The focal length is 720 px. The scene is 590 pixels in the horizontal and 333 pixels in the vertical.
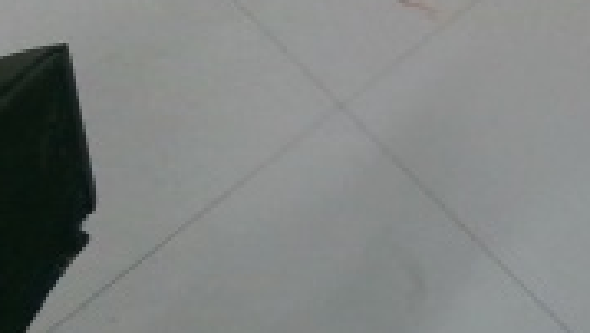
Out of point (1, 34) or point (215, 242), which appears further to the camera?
point (1, 34)

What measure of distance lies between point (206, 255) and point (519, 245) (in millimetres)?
78

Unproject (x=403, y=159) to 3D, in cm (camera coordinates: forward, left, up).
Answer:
(18.8, -2.9, 0.2)

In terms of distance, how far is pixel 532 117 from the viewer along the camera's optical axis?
0.637 feet

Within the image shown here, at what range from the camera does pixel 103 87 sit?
196mm

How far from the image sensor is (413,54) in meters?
0.202

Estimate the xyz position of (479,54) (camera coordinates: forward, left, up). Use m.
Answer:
(0.203, -0.054, 0.033)

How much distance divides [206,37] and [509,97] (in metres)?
0.087

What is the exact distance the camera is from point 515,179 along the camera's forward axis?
0.186 m

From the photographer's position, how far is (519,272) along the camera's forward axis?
17.5 centimetres

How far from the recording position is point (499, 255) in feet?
0.581

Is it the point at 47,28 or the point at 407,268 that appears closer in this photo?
the point at 407,268

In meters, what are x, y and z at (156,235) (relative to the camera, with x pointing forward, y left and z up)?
(0.179, 0.033, -0.017)

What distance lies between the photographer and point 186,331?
169 mm

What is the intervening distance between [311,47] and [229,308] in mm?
76

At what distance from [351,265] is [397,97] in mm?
50

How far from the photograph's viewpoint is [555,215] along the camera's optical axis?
0.182 meters

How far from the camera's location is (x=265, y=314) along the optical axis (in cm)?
17.1

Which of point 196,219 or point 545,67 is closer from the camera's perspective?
point 196,219

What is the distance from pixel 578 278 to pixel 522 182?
1.12 inches

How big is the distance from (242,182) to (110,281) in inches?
1.53
